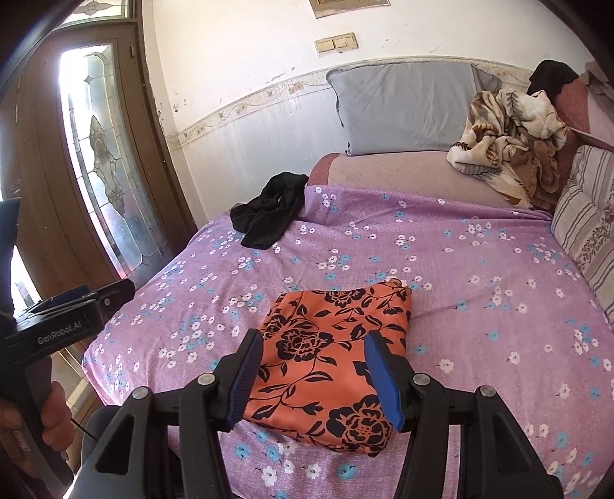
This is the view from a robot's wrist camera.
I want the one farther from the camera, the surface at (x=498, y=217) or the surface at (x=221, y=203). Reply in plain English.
I think the surface at (x=221, y=203).
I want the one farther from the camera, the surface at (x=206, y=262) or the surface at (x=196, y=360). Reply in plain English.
I think the surface at (x=206, y=262).
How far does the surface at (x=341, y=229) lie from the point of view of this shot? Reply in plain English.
Maybe 66.6 cm.
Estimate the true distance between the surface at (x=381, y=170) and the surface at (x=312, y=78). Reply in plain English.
The distance is about 51.2 cm.
